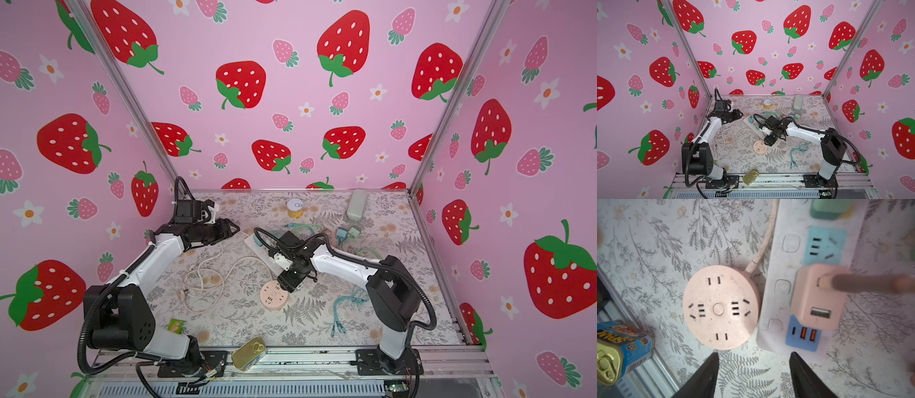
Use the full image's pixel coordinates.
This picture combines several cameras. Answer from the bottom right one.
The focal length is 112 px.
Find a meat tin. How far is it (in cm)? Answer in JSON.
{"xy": [622, 349], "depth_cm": 15.7}
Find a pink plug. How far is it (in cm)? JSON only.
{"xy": [818, 299], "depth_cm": 7.1}
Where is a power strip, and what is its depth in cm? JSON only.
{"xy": [779, 267], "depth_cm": 11.8}
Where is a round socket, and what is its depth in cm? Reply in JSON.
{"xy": [720, 307], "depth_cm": 13.8}
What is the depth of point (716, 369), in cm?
9.0
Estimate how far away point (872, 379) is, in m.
0.143
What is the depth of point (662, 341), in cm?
19.8
